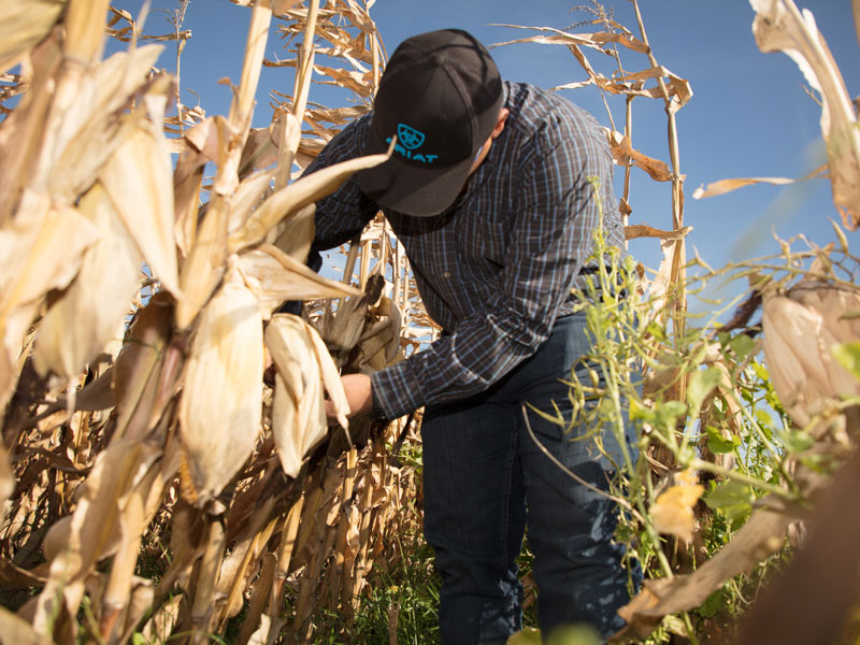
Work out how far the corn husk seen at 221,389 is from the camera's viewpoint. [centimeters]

82.2

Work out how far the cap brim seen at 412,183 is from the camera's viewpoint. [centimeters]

119.4

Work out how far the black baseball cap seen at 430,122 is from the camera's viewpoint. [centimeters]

113.6

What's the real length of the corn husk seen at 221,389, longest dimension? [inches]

9.4

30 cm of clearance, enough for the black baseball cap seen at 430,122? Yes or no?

yes

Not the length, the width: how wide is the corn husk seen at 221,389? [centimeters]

7.7

